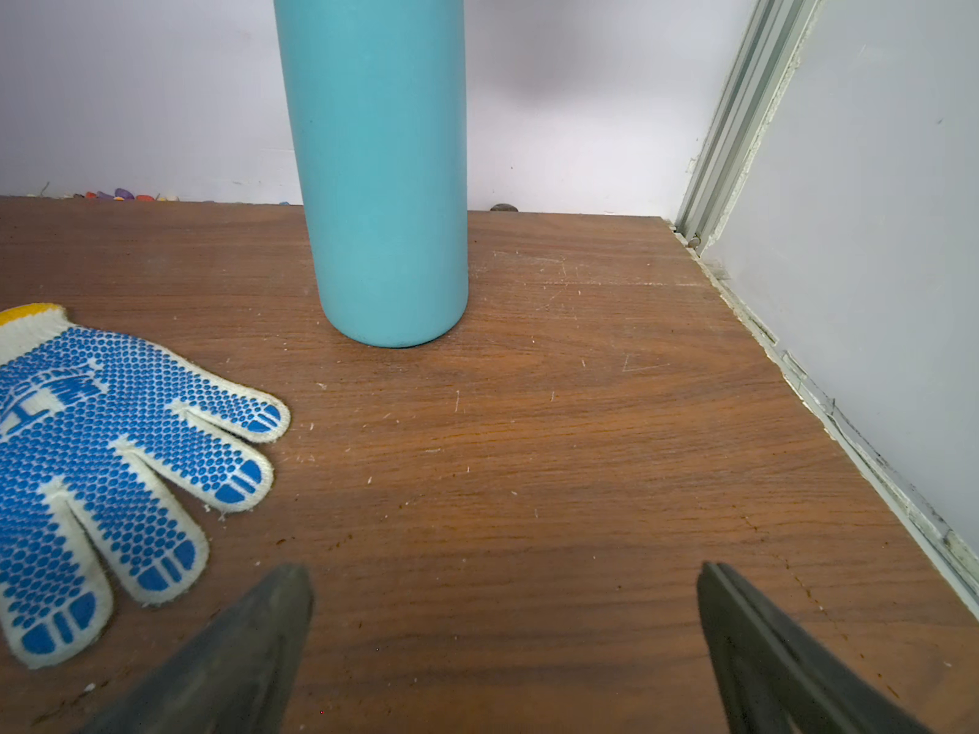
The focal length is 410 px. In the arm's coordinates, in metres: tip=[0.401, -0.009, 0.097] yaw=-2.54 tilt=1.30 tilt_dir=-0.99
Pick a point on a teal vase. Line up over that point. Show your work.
Teal vase: pixel (383, 190)
Spot straight below the gripper: (478, 687)
Gap right in the image ~ -0.058 m
Gap up in the image ~ 0.167 m
Image right, in the arm's axes = (cos(yaw), sin(yaw)) = (cos(-2.54), sin(-2.54)) = (-0.824, -0.566)
Image up, in the arm's axes = (-sin(yaw), cos(yaw)) = (0.566, -0.824)
Move = gap right * image right + gap up * image up = -0.058 * (-0.824, -0.566) + 0.167 * (0.566, -0.824) = (0.142, -0.105) m
Goal = tip + move = (0.401, -0.009) + (0.142, -0.105) = (0.543, -0.114) m
Distance to move = sqrt(0.142**2 + (-0.105)**2) = 0.177 m
Lined up already (within 0.02 m)? 0.177 >= 0.02, so no
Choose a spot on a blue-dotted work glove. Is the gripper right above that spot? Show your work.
Blue-dotted work glove: pixel (54, 458)
Spot straight below the gripper: (478, 687)
Gap right in the image ~ -0.197 m
Gap up in the image ~ 0.072 m
Image right, in the arm's axes = (cos(yaw), sin(yaw)) = (cos(-2.54), sin(-2.54)) = (-0.824, -0.566)
Image up, in the arm's axes = (-sin(yaw), cos(yaw)) = (0.566, -0.824)
Move = gap right * image right + gap up * image up = -0.197 * (-0.824, -0.566) + 0.072 * (0.566, -0.824) = (0.203, 0.052) m
Goal = tip + move = (0.401, -0.009) + (0.203, 0.052) = (0.604, 0.043) m
Distance to move = sqrt(0.203**2 + 0.052**2) = 0.210 m
Lined up (within 0.02 m)? 0.210 >= 0.02, so no
